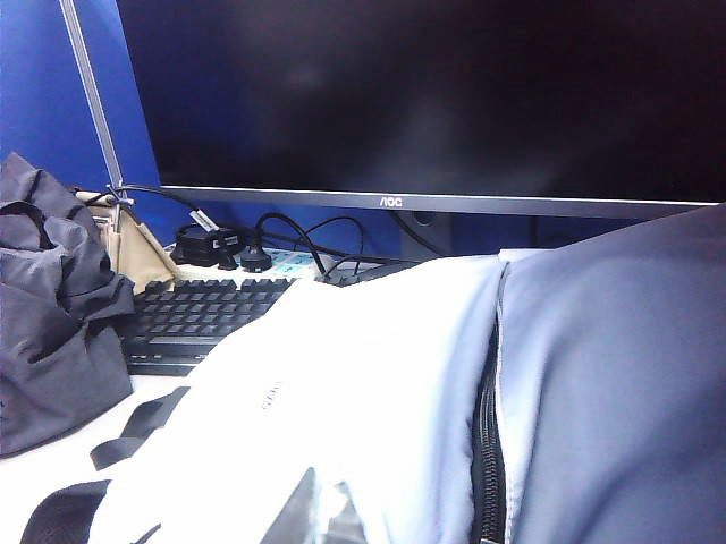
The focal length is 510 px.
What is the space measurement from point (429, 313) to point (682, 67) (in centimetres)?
25.8

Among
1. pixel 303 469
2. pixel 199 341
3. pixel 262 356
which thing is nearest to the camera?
pixel 303 469

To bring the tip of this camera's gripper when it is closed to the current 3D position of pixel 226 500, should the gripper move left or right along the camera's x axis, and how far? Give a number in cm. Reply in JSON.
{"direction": "left", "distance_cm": 6.7}

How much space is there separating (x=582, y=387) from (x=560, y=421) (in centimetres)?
2.0

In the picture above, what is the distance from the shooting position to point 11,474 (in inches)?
16.03

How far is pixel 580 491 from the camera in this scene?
0.210m

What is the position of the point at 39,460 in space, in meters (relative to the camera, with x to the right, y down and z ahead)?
(-0.268, 0.155, 0.419)

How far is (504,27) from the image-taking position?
40.8cm

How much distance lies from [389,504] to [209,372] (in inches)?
7.93

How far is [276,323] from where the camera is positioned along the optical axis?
1.318ft

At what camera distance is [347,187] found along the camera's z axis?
53.3cm

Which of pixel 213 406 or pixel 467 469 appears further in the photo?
pixel 213 406

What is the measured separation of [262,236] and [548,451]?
0.541m

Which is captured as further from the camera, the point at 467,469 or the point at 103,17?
the point at 103,17

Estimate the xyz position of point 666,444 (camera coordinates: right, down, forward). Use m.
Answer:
(0.119, 0.070, 0.208)

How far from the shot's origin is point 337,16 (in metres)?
0.455

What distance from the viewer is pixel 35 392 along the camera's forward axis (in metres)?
0.425

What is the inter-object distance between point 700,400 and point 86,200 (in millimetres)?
613

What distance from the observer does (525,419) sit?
23.4 cm

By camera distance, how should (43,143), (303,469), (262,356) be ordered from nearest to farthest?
1. (303,469)
2. (262,356)
3. (43,143)

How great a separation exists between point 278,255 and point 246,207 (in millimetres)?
76

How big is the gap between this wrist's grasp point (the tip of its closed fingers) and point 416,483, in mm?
148

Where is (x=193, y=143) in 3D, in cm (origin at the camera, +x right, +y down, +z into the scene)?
(-19.6, -14.2, 57.7)

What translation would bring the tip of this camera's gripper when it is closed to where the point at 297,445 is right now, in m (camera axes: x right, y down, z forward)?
(-0.031, 0.060, 0.190)

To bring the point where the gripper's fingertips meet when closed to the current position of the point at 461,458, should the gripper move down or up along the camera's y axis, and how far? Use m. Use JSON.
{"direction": "down", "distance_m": 0.046}

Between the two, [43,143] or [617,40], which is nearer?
[617,40]

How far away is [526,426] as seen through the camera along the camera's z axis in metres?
0.231
